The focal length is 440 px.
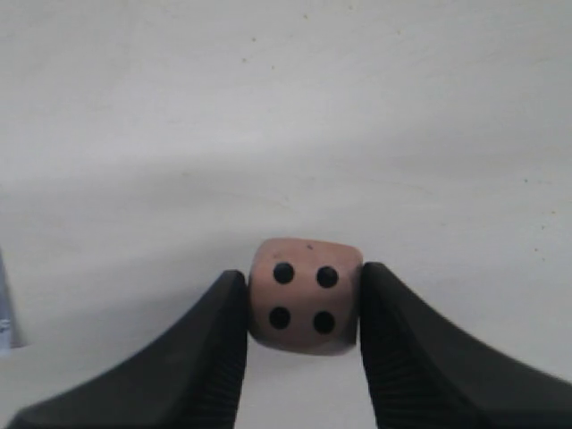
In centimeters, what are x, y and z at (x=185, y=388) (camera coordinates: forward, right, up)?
(6.3, -1.4, -2.7)

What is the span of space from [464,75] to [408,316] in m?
0.168

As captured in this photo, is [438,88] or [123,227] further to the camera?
[438,88]

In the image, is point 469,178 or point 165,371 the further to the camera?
point 469,178

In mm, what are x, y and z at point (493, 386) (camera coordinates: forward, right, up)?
(60, 28, -26)

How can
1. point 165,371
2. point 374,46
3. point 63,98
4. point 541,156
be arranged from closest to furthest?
point 165,371 < point 63,98 < point 374,46 < point 541,156

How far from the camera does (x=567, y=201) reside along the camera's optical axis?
233 mm

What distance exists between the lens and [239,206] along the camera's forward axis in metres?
0.201

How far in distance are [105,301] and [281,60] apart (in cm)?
13.2

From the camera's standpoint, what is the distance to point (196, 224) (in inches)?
7.79

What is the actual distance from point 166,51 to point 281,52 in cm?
5.1

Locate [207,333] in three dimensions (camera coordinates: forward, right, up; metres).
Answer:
(0.083, -0.014, -0.026)

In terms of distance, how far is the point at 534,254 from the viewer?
0.231 m

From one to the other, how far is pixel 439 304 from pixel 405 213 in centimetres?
5.0

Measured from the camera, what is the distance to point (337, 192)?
20.9 centimetres

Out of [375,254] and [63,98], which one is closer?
[63,98]

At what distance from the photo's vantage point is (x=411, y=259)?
0.715ft

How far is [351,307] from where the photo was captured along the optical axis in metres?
0.114

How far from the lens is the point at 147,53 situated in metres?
0.189

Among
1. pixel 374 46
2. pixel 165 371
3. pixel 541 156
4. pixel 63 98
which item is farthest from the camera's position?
pixel 541 156

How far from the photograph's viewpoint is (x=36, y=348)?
7.42 inches

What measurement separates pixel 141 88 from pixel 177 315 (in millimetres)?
101

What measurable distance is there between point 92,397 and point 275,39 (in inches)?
6.75
